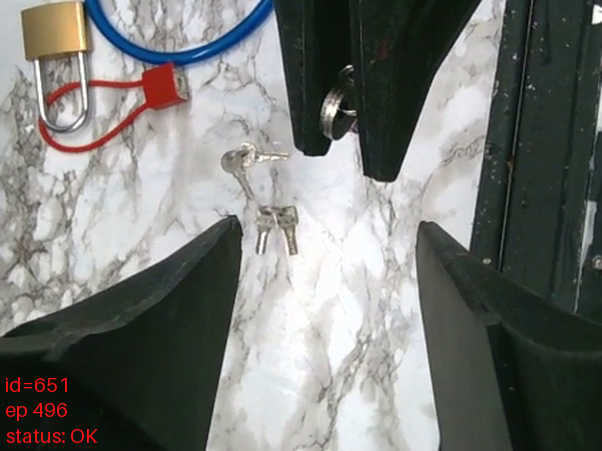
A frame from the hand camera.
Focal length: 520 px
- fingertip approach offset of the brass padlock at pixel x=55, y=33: 30 centimeters
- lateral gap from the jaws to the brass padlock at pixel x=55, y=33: 25 centimeters to the left
